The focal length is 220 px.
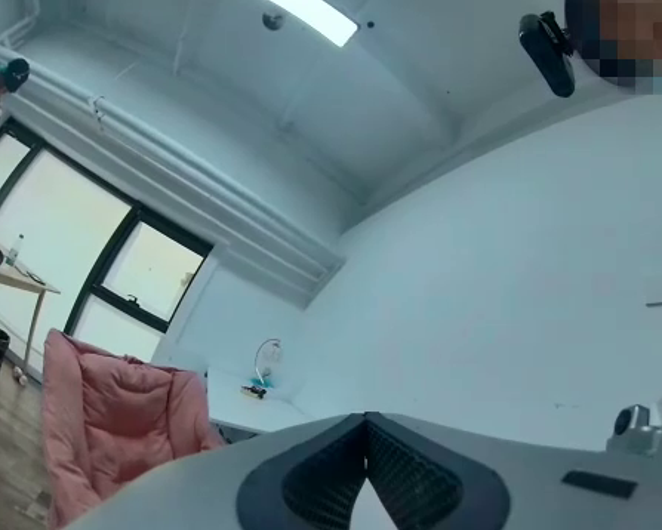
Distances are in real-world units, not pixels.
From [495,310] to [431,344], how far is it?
0.28m

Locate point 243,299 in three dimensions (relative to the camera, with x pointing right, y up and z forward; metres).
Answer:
(-0.787, -0.297, 1.946)

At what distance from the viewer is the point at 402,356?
87.4cm

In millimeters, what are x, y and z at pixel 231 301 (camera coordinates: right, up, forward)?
(-878, -301, 1894)

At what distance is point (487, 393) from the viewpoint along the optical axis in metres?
0.50

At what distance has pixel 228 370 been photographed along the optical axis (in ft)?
5.55

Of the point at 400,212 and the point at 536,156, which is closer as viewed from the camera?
the point at 536,156

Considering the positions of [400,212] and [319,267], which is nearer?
[400,212]

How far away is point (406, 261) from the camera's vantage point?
1244mm

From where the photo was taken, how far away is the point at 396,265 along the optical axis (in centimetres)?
130.5

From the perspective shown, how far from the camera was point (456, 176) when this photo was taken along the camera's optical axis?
4.203 ft

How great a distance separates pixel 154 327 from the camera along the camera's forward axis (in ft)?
5.50

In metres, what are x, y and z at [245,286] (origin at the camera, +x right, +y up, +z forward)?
(-0.783, -0.182, 1.989)

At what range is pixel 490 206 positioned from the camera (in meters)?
0.91

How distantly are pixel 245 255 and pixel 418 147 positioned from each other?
78.83 inches

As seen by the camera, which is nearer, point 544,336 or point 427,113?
point 544,336

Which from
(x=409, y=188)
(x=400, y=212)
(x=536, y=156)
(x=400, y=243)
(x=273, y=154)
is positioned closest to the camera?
(x=536, y=156)

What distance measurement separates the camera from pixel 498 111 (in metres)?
1.39

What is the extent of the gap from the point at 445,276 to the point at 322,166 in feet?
6.97

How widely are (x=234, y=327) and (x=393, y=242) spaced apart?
1481 millimetres

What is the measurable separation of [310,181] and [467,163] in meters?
1.63

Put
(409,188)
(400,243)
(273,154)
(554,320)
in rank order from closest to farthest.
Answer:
(554,320) < (400,243) < (409,188) < (273,154)

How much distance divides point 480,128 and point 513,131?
0.38 metres
